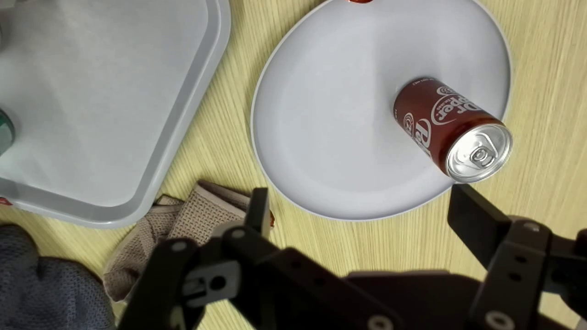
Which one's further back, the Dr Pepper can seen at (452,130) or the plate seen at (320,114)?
the plate
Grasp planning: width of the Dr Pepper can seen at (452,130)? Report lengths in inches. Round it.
2 inches
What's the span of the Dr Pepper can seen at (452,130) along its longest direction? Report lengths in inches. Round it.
4 inches
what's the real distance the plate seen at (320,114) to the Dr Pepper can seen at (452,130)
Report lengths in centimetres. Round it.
13 centimetres
